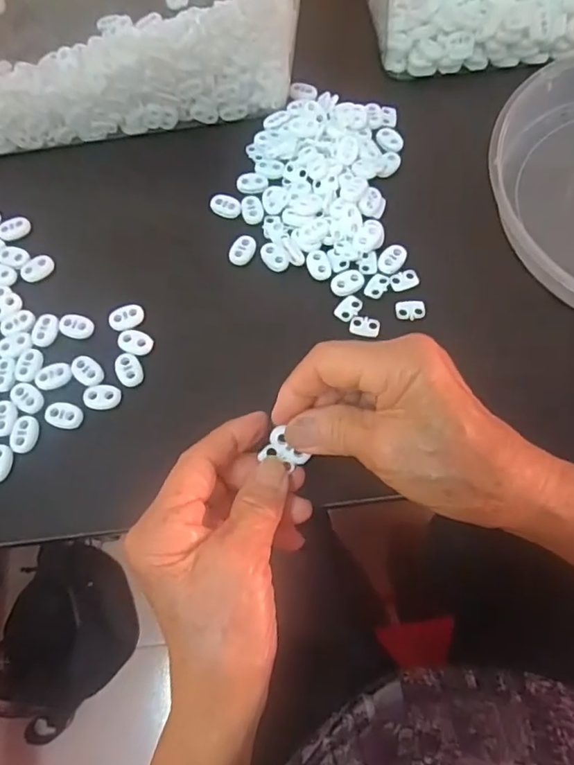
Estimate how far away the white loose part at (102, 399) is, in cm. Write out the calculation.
Edge pixels: (82, 397), (121, 397)
Actual size ≈ 2.4 cm
Apparent size = 121 - 82 = 39 px
Focal length ≈ 530 px
Depth = focal length * actual size / apparent size = 530 * 2.4 / 39 = 32.6 cm
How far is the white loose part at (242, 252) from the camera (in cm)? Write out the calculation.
Edge pixels: (242, 235), (242, 266)
Actual size ≈ 2.1 cm
Apparent size = 266 - 235 = 31 px
Depth = focal length * actual size / apparent size = 530 * 2.1 / 31 = 35.9 cm
